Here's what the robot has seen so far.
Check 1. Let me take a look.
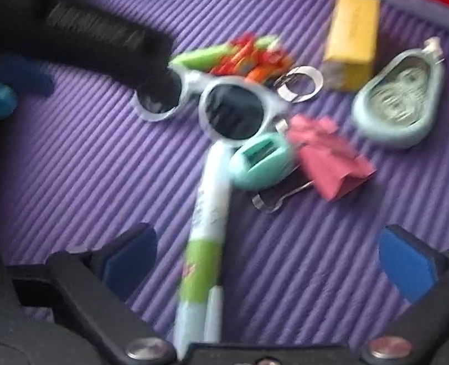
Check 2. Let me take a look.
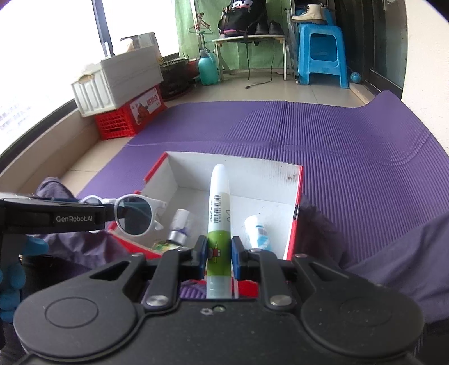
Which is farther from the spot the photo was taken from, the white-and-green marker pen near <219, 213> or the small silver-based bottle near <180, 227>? small silver-based bottle
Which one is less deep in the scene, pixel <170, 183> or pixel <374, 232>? pixel <374, 232>
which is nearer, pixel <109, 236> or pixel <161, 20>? pixel <109, 236>
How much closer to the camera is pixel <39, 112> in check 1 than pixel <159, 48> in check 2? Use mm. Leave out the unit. 1105
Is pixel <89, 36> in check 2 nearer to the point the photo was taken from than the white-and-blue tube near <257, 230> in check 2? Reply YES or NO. NO.
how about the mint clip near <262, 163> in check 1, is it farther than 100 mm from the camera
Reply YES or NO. YES.
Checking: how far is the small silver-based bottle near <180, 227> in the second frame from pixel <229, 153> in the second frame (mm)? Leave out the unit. 329
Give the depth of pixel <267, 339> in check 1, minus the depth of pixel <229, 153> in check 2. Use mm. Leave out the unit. -422
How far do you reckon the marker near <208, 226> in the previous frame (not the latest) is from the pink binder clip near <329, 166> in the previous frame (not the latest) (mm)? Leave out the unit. 76
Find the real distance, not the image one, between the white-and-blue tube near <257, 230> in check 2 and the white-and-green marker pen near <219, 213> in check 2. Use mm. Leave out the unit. 224
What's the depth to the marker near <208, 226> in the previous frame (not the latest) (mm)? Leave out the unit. 230
